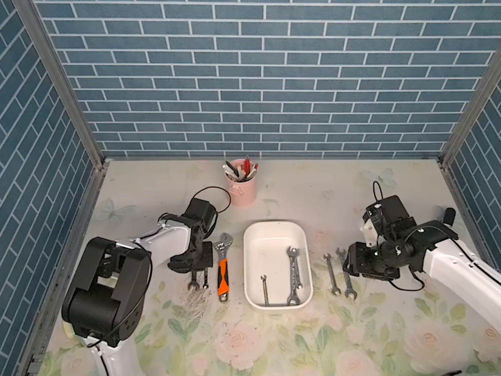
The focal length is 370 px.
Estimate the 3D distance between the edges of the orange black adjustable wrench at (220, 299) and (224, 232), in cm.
18.6
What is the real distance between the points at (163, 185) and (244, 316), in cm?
50.3
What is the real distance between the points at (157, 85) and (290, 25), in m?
0.409
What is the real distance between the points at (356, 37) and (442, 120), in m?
0.429
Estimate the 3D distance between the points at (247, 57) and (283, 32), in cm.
11.8
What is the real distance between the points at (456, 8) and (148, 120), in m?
0.895
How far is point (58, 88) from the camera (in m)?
1.022
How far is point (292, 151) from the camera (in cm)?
124.7
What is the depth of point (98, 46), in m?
0.958
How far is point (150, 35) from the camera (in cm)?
93.7
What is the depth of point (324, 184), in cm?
116.5
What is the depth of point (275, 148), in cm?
124.2
